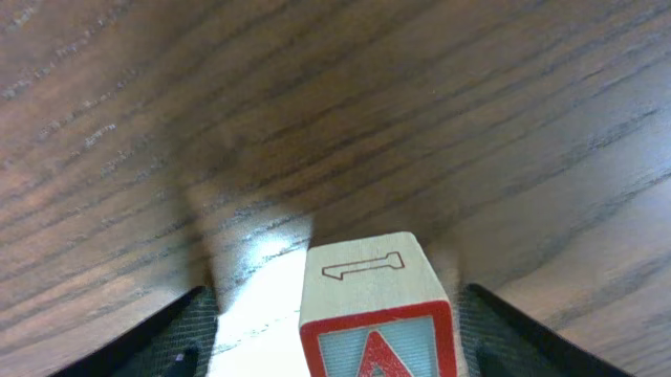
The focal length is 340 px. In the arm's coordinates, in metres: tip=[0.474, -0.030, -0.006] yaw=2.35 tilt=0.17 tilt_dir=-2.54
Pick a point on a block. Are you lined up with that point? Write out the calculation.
Block: pixel (375, 312)
Going straight down, the gripper lands at: (331, 304)
Error right in the image ≈ 0.008 m
Error up in the image ≈ 0.018 m, after correcting for the viewing angle (in raw pixels, the point is below the landing spot)
Image right, in the arm's axes = (cos(yaw), sin(yaw)) = (cos(2.35), sin(2.35)) = (-0.703, 0.711)
Image up, in the arm's axes = (-sin(yaw), cos(yaw)) = (-0.711, -0.703)
Move = error right × image right + error up × image up = 0.008 × (-0.703, 0.711) + 0.018 × (-0.711, -0.703) = (-0.018, -0.007) m
Target = tip + move = (0.474, -0.030) + (-0.018, -0.007) = (0.456, -0.037) m
Distance to move = √((-0.018)² + (-0.007)²) = 0.019 m
Lined up (within 0.02 m)? 0.019 < 0.02, so yes
